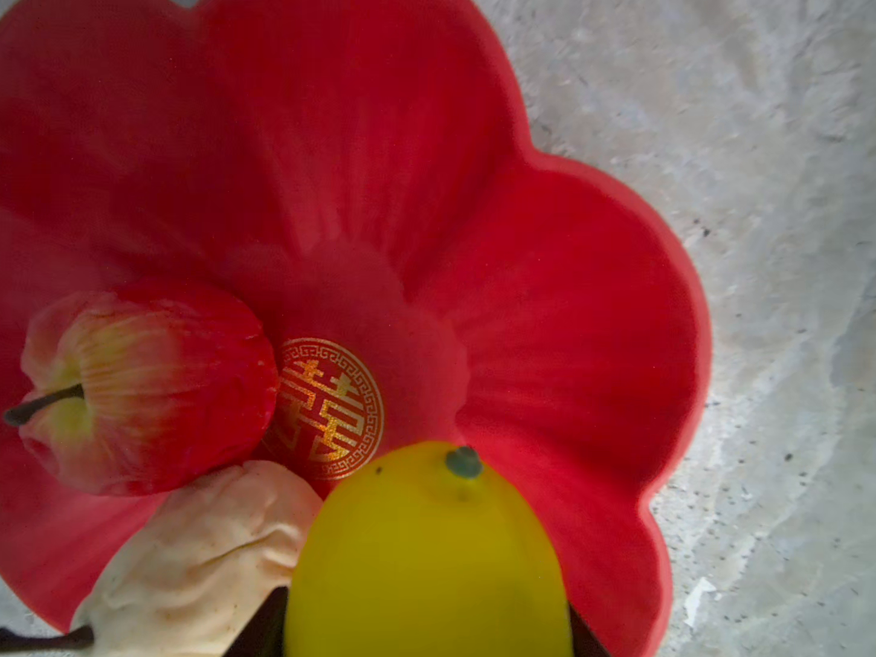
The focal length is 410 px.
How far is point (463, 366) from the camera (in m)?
0.16
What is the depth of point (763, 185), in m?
0.13
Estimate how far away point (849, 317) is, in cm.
13.1
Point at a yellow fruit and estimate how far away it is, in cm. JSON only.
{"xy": [428, 625], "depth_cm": 6.3}
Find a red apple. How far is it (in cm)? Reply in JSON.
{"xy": [150, 366], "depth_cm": 10.9}
